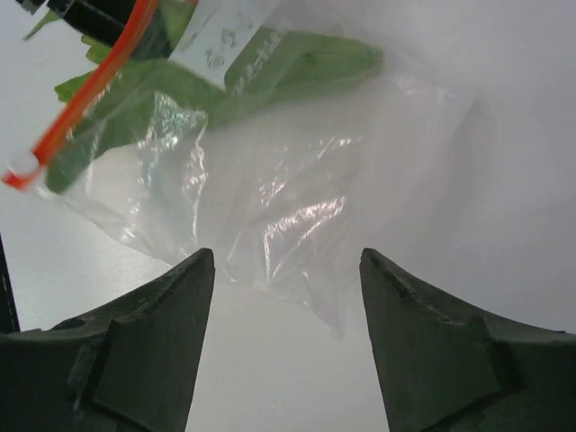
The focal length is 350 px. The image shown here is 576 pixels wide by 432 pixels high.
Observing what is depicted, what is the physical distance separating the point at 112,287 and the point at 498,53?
0.39m

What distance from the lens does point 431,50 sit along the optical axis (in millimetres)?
306

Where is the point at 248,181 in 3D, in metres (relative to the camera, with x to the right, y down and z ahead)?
(-0.035, -0.029, 0.294)

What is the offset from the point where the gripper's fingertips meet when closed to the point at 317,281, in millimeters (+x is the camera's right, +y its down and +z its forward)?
(23, 36, 133)

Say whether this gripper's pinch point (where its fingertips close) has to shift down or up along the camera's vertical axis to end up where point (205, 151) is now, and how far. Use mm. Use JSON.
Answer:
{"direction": "up", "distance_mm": 71}

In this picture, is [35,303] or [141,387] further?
[35,303]

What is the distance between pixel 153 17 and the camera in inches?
9.46

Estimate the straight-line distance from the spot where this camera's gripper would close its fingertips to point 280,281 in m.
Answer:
0.14

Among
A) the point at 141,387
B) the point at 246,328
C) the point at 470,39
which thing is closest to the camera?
the point at 141,387

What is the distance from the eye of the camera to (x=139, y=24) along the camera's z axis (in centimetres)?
23.2

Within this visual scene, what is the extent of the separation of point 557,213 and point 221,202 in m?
0.28

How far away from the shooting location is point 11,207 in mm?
295

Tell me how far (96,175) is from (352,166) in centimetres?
21.7

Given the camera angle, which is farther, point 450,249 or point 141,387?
point 450,249

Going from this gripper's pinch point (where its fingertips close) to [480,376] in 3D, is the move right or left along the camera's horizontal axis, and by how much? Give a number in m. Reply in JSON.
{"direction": "right", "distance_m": 0.033}

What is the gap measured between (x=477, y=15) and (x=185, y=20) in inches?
9.92

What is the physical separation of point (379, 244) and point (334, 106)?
0.12 metres

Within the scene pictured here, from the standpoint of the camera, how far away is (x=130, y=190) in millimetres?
295

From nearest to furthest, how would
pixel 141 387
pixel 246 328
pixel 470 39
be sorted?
pixel 141 387
pixel 246 328
pixel 470 39

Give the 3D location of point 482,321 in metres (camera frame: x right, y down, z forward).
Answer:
(0.042, 0.023, 0.076)

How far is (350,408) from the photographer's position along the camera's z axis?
10.66 inches

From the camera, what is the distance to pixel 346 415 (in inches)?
10.63

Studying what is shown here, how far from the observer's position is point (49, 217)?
29.4 centimetres

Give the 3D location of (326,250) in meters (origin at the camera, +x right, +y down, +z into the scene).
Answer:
(0.029, 0.028, 0.286)

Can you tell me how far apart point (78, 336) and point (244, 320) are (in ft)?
0.74

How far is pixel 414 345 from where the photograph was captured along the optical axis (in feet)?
0.29

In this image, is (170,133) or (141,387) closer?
(141,387)
